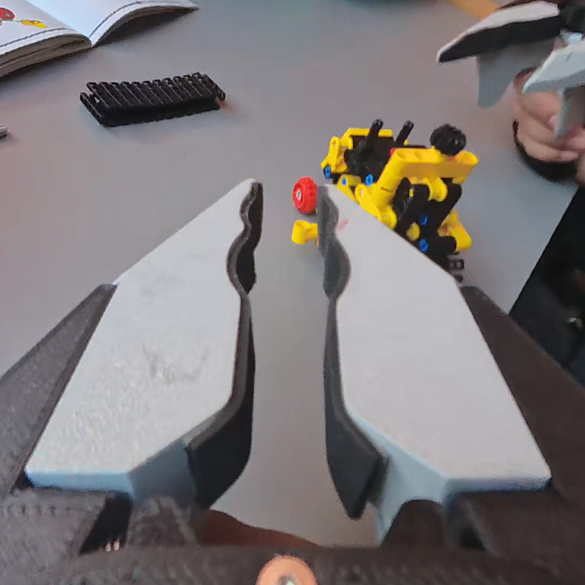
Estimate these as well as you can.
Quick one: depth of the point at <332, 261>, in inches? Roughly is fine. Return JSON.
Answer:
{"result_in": 4}
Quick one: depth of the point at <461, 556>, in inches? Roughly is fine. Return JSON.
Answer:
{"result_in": 2}
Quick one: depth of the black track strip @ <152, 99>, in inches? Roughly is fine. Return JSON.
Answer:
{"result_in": 10}
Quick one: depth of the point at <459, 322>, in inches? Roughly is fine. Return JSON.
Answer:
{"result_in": 3}
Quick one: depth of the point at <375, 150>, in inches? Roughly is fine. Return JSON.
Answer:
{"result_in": 9}
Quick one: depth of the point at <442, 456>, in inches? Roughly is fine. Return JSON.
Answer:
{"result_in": 3}
